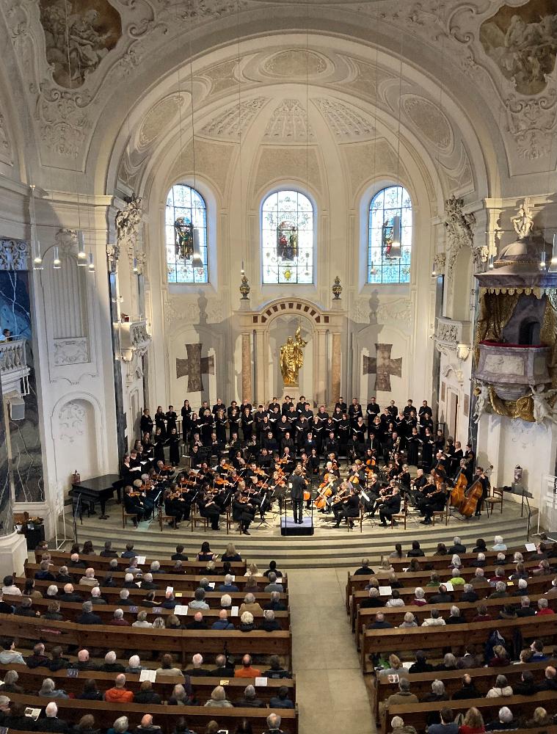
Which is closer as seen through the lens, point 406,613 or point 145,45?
point 406,613

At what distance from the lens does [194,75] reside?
15609 mm

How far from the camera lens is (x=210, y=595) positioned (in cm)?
1011

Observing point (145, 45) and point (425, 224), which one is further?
point (425, 224)

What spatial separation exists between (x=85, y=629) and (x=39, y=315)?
7.72 m

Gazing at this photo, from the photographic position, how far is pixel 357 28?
1412cm

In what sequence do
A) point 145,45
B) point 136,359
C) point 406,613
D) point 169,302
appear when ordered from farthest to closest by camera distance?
point 169,302 → point 136,359 → point 145,45 → point 406,613

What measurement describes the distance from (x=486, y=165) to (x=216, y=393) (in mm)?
12518

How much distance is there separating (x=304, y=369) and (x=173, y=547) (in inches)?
423

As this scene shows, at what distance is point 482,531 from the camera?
46.5ft

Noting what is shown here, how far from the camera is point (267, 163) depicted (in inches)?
878

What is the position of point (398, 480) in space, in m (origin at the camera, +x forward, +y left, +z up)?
(14.63, -2.95, -2.80)

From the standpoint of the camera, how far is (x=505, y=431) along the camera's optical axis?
15750 mm

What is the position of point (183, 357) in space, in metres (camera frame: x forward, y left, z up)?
(22.16, 3.53, 0.37)

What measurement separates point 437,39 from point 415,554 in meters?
11.8

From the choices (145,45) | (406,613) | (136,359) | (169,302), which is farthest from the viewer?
(169,302)

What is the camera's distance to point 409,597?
10070 mm

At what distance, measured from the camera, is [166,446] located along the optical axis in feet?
65.0

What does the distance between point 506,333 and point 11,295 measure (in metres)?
12.0

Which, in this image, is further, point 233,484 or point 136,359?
point 136,359

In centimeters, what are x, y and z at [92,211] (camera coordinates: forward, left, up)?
(1505, 471, 395)

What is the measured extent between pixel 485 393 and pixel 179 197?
13023mm

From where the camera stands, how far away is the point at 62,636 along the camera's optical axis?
913cm
